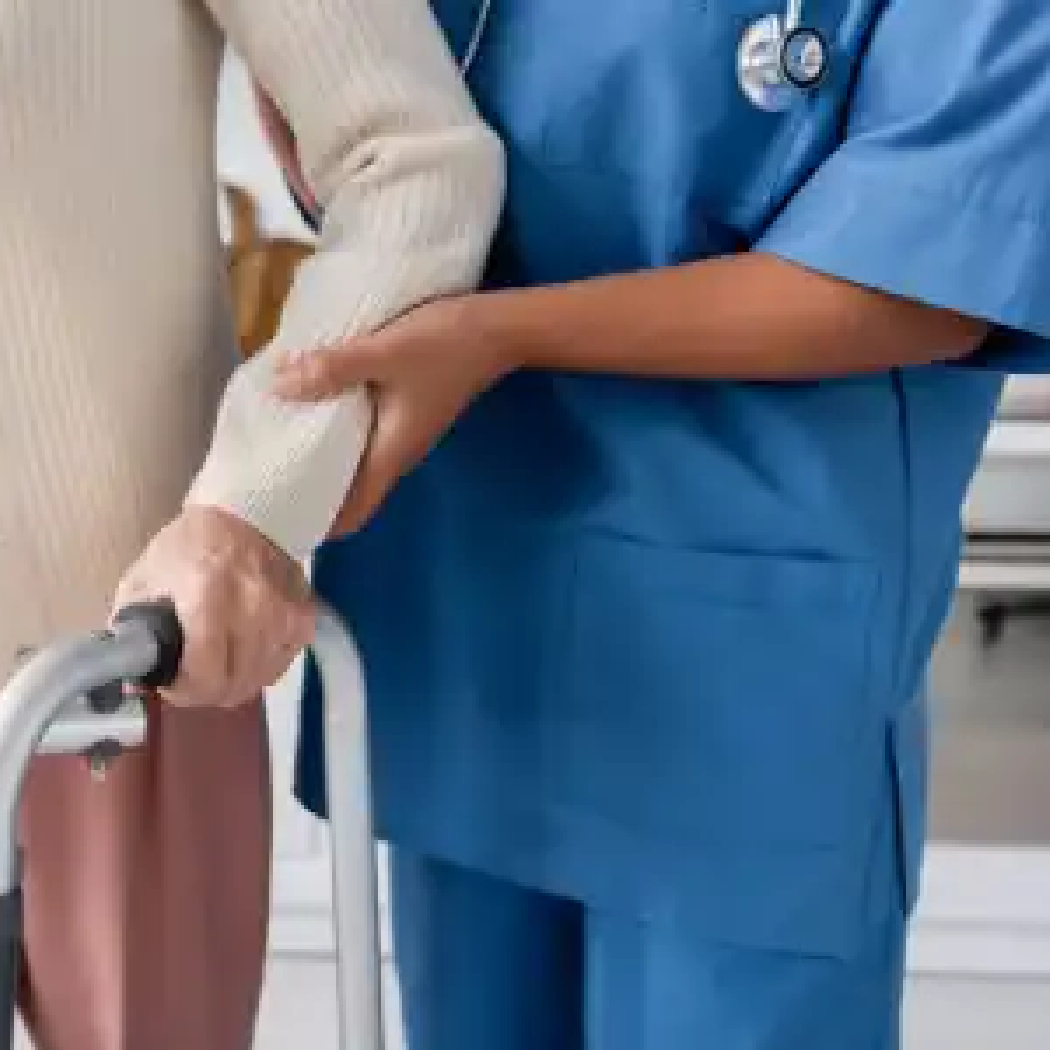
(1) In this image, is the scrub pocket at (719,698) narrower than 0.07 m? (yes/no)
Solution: no
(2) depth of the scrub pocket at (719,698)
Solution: 63.1 in
